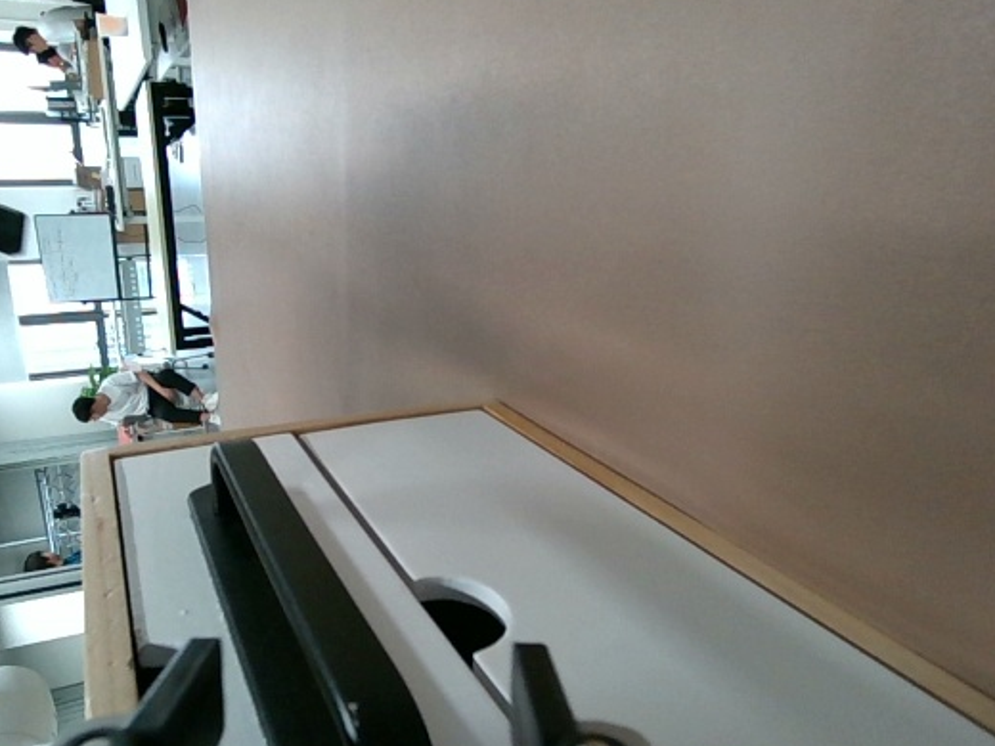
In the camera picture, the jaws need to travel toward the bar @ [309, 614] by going up.
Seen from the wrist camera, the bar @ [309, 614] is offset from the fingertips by 1.2 cm left.
